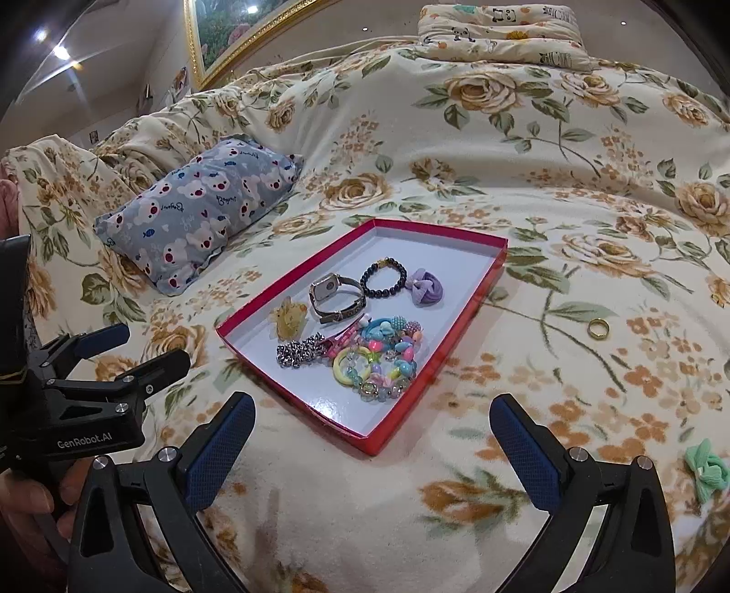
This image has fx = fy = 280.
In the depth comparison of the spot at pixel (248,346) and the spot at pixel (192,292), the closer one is the spot at pixel (248,346).
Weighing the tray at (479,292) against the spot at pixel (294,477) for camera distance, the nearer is the spot at pixel (294,477).
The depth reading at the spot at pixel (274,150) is 0.751 m.
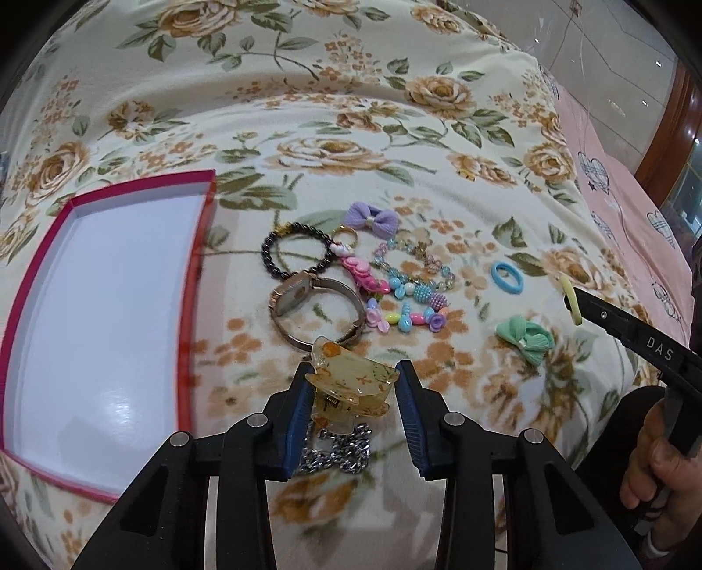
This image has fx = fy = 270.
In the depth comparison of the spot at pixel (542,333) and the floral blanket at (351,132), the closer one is the spot at pixel (542,333).
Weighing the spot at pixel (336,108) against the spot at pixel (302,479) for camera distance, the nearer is the spot at pixel (302,479).
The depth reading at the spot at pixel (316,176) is 0.285 m.
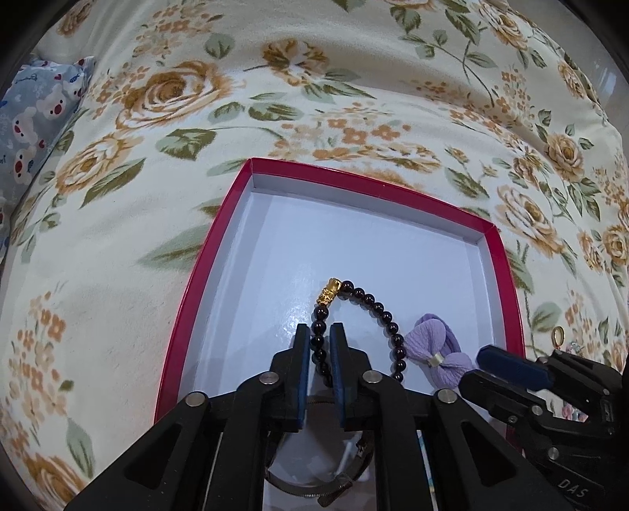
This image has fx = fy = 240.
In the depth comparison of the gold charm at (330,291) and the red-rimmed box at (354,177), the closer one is the gold charm.
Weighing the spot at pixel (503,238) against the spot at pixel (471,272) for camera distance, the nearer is the spot at pixel (471,272).
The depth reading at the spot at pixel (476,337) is 0.146 m.
